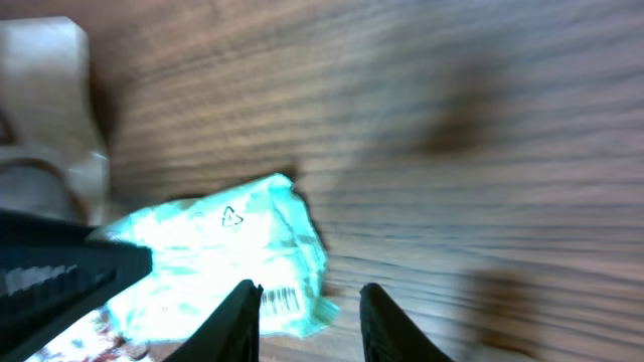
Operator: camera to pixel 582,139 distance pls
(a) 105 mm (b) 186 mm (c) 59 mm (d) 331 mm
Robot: a
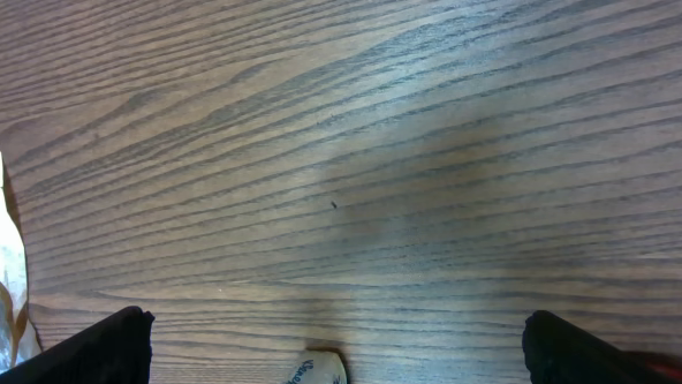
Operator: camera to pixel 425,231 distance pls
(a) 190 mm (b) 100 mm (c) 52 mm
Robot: a
